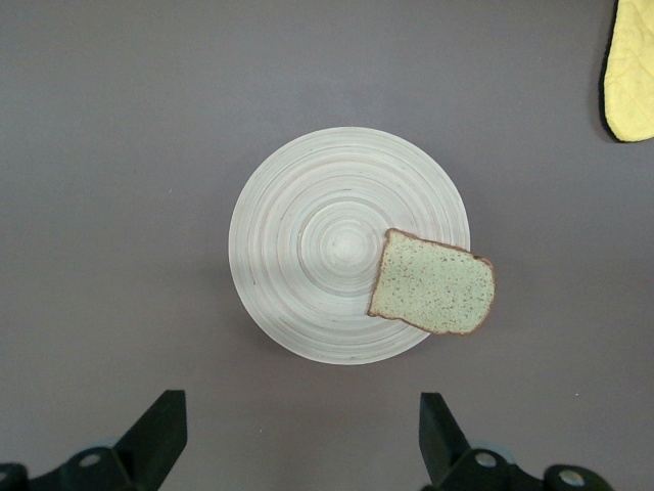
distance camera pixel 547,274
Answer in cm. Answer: I'd estimate 53.0 cm.
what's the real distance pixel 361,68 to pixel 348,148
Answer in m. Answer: That's roughly 0.107 m.
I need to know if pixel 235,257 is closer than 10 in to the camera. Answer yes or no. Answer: no
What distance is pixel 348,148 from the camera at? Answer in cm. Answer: Estimated at 48.0 cm.
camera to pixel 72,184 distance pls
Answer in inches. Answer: 20.2 in from the camera.
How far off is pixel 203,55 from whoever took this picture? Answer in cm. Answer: Looks like 49.0 cm.
